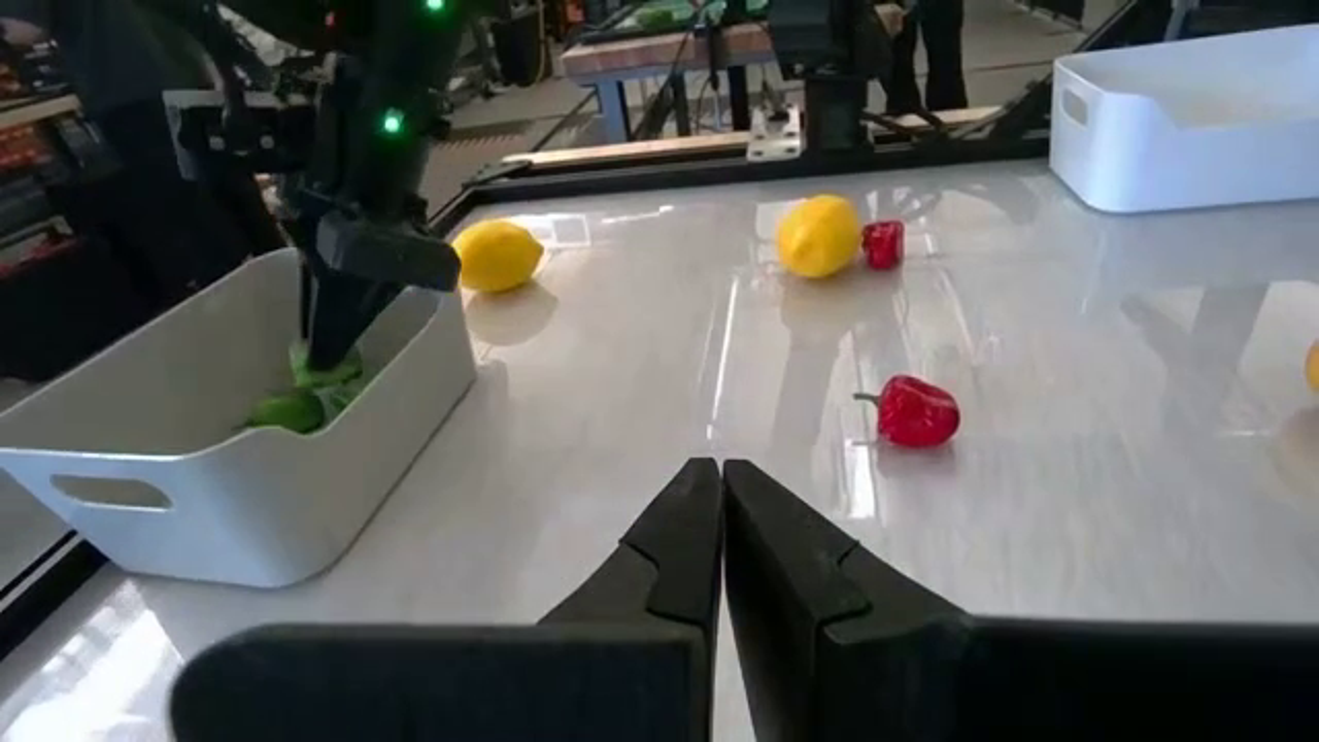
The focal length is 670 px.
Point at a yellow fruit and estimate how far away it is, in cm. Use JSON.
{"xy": [821, 225], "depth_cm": 41.9}
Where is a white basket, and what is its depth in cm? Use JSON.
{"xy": [203, 501], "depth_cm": 25.0}
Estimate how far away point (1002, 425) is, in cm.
30.3
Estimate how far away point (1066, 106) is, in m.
0.48
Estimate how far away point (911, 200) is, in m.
0.53
